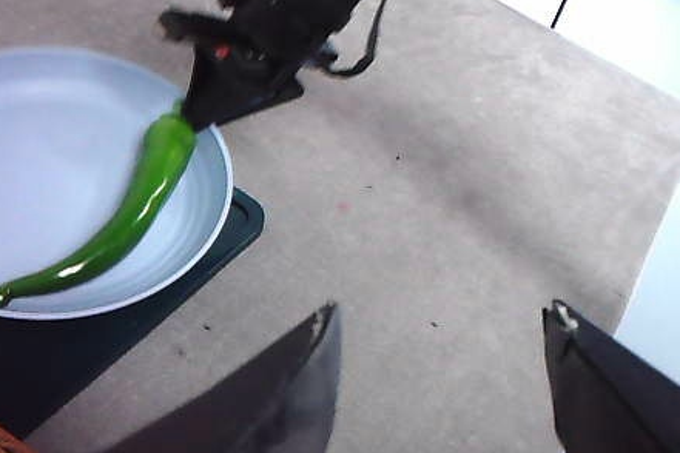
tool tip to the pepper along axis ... 32.0 cm.
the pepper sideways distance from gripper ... Left 21.7 cm.
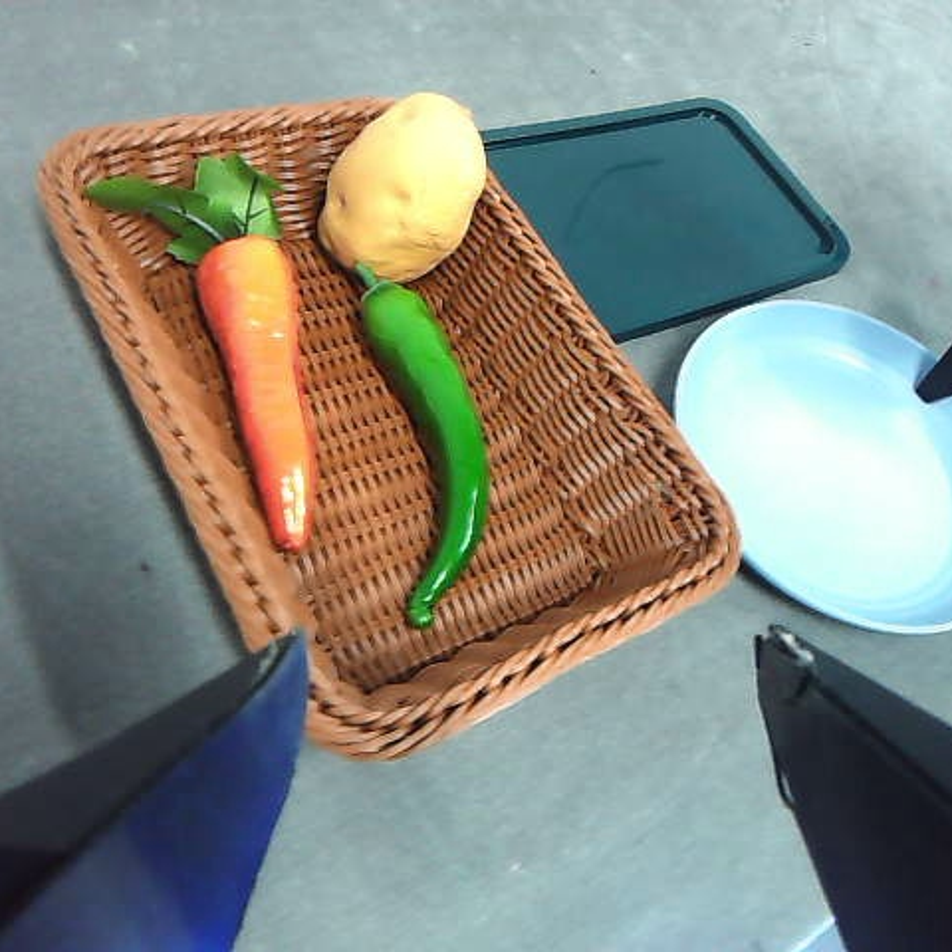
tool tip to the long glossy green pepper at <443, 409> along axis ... 26.6 cm.
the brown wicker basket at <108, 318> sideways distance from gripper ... Left 15.8 cm.
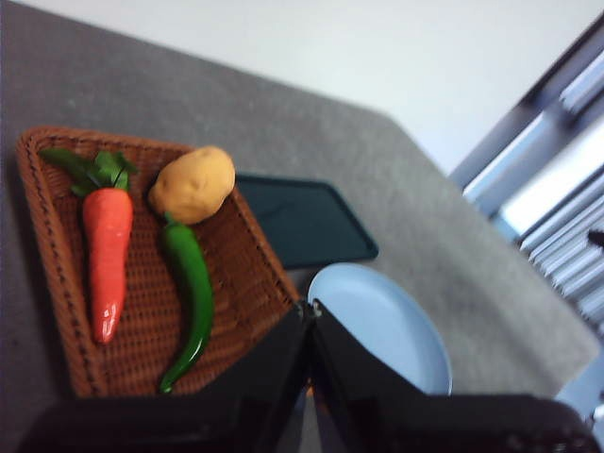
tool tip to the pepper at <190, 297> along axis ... 21.9 cm.
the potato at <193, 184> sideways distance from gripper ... Left 11.3 cm.
